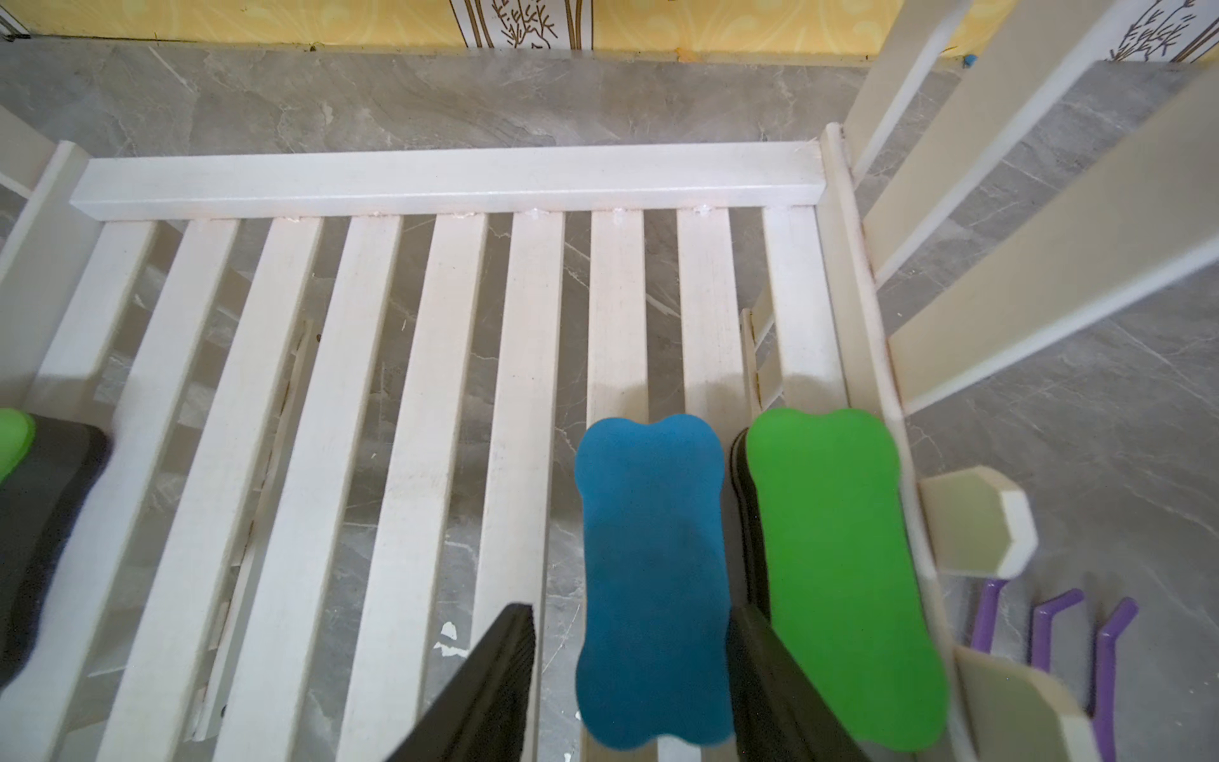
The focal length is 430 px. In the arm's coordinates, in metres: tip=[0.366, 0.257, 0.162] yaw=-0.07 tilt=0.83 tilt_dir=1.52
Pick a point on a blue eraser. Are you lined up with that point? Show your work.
Blue eraser: pixel (649, 472)
Where the gripper would land if lowered straight down: (625, 624)
Offset right in the image ≈ 0.007 m
Offset up in the image ≈ 0.034 m
Image right, in the arm's axes = (cos(yaw), sin(yaw)) = (cos(-0.07), sin(-0.07)) = (0.998, -0.070)
Image up, in the arm's axes = (-sin(yaw), cos(yaw)) = (0.070, 0.998)
Move = offset right * image right + offset up * image up = 0.007 * (0.998, -0.070) + 0.034 * (0.070, 0.998) = (0.009, 0.033) m
New position = tip + move = (0.366, 0.257) + (0.009, 0.033) = (0.375, 0.290) m
Distance to move = sqrt(0.009^2 + 0.033^2) = 0.034 m
Lined up (within 0.02 m)? 0.034 >= 0.02, so no
